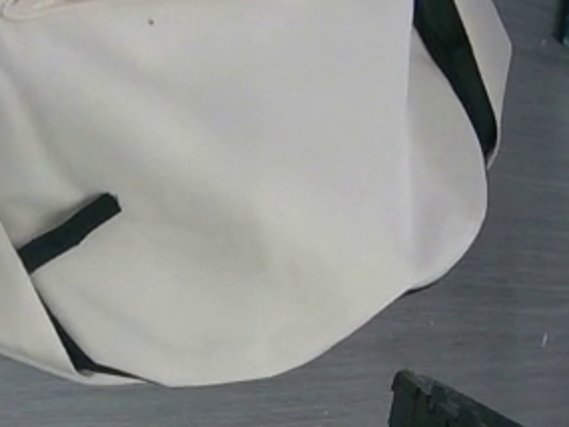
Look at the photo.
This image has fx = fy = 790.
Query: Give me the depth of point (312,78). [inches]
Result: It's roughly 13.3in from the lens.
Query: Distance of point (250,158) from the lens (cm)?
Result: Looks like 30.9cm.
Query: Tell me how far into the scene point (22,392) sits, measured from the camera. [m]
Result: That's 0.312m.
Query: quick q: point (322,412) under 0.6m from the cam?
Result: yes
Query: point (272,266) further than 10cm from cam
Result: yes
